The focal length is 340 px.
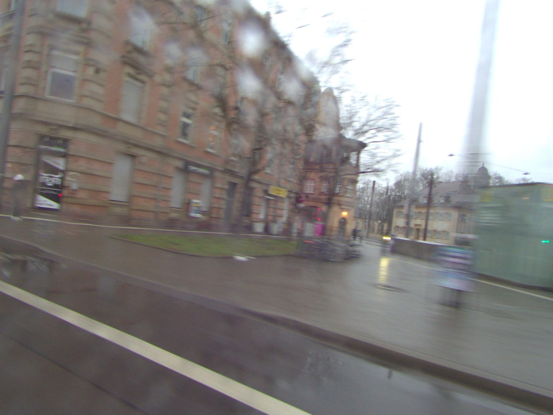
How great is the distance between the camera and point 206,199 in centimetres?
2326

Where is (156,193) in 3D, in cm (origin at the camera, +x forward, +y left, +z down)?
(1894, 666, -75)

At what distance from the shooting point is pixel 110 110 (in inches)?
637

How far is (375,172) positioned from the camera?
27.2m

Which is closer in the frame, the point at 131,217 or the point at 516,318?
the point at 516,318

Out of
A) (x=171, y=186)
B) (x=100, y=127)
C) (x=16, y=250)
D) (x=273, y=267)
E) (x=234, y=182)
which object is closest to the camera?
(x=16, y=250)

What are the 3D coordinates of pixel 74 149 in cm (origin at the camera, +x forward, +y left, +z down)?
(1510, 889, -243)

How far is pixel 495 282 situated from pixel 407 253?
1239 cm

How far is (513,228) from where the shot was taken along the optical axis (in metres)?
14.5

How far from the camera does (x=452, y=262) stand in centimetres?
729

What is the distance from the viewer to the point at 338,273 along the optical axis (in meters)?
10.7

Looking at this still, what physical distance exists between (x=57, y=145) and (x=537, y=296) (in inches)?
766

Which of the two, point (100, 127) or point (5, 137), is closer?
point (5, 137)

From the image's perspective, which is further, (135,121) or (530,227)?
(135,121)

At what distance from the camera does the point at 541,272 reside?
1353 cm

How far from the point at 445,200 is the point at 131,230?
197ft

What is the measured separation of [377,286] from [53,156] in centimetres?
1445

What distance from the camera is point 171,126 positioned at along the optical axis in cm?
1968

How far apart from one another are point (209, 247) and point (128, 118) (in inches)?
354

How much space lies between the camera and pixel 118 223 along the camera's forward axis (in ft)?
56.2

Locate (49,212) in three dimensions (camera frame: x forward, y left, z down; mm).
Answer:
(14784, 9848, 220)

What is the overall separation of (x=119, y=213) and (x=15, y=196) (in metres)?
5.18

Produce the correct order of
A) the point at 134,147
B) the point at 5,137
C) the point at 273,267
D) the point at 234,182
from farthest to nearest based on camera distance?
the point at 234,182 → the point at 134,147 → the point at 5,137 → the point at 273,267
